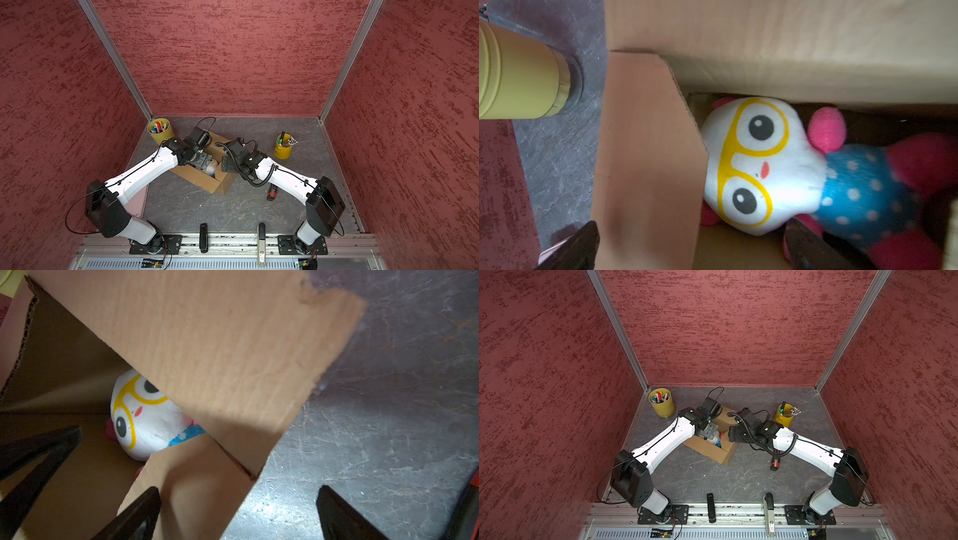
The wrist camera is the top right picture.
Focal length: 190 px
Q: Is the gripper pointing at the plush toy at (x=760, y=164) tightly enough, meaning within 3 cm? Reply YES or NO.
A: NO
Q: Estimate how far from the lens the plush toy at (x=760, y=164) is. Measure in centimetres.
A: 15.0
